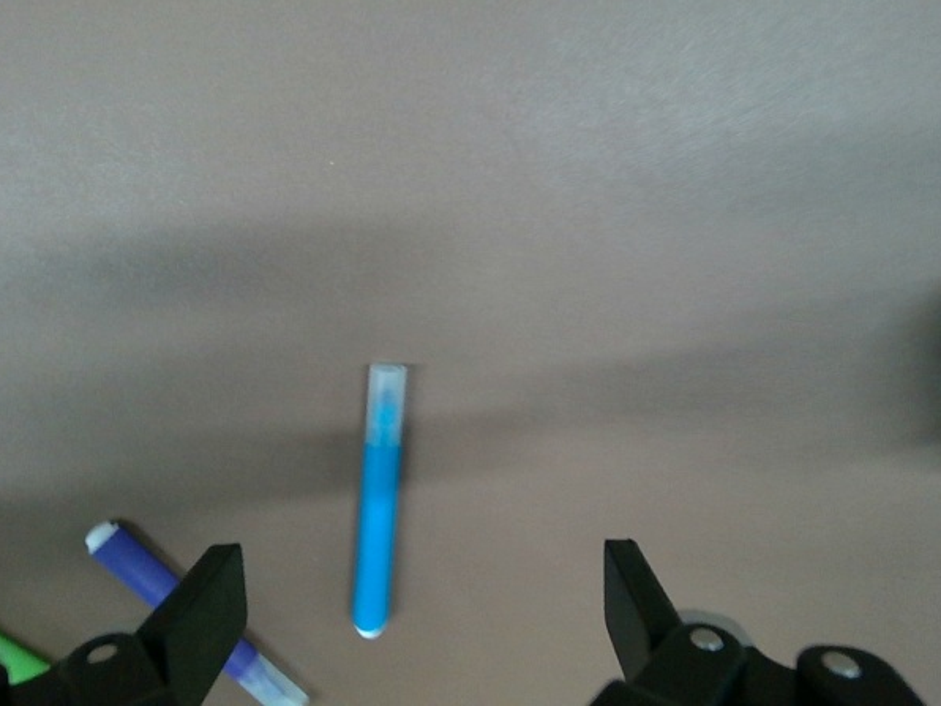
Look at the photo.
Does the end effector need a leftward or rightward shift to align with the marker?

Left.

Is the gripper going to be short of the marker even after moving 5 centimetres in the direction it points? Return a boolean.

True

